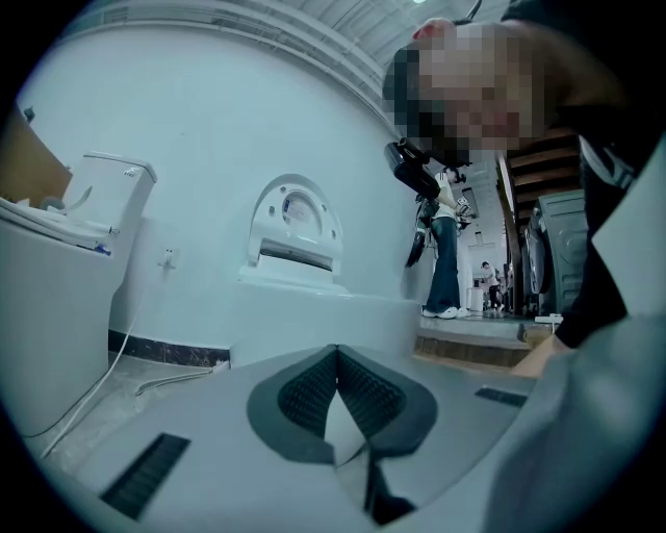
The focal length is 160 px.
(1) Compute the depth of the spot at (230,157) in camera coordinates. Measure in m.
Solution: 0.61
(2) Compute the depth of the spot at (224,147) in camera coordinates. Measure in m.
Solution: 0.59
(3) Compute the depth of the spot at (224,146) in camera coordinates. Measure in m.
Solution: 0.59
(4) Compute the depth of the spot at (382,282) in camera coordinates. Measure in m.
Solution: 1.24
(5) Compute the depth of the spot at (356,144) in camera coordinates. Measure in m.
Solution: 1.23
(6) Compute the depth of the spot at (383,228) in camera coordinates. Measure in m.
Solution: 1.32
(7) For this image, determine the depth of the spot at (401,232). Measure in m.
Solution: 1.51
